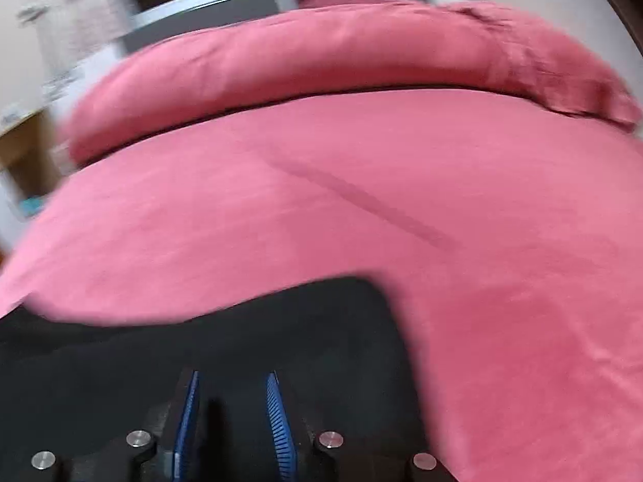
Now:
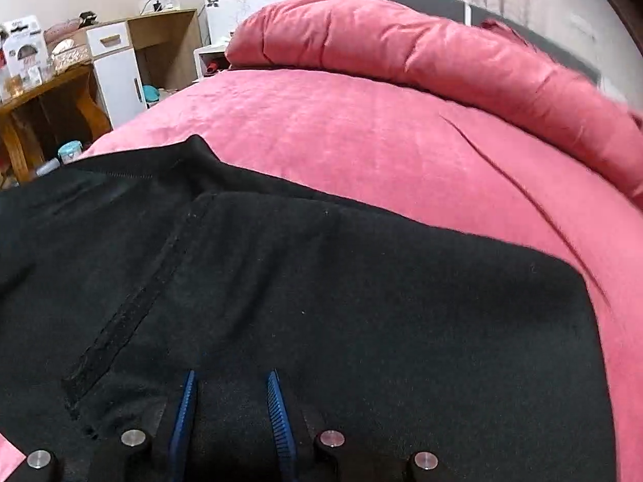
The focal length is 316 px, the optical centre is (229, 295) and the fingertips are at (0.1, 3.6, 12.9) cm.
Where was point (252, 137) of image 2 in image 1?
[79, 262]
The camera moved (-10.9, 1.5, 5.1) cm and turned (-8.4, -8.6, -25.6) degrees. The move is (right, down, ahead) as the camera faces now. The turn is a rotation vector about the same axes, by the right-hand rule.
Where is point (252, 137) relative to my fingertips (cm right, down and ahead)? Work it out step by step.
In image 1: (79, 262)
Lens distortion: too large to triangulate
Depth by eye ≈ 29.7 cm
Right of the camera ≈ 2.3 cm
Down from the camera ≈ -16.3 cm
Offset = (right, down, depth) − fingertips = (2.3, -16.3, 29.7) − (0.1, 3.6, 12.9) = (2.2, -19.9, 16.8) cm
Would closing now pinch that exact spot? no
